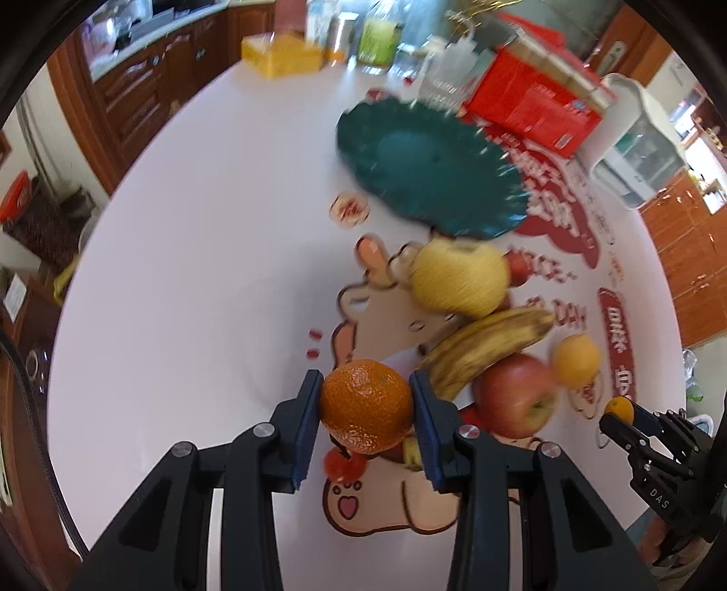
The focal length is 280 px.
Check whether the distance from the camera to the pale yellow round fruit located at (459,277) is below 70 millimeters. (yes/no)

no

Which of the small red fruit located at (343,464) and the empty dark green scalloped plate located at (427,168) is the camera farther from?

the empty dark green scalloped plate

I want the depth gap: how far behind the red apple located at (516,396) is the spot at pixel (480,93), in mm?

187 millimeters

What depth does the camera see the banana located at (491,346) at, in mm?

177 millimeters

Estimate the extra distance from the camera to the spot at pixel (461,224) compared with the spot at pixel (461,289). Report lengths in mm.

72 millimeters

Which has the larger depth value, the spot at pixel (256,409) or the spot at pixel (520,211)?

the spot at pixel (520,211)

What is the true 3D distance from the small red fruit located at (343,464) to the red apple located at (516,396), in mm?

120 millimeters

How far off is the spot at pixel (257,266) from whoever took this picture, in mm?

214 millimeters

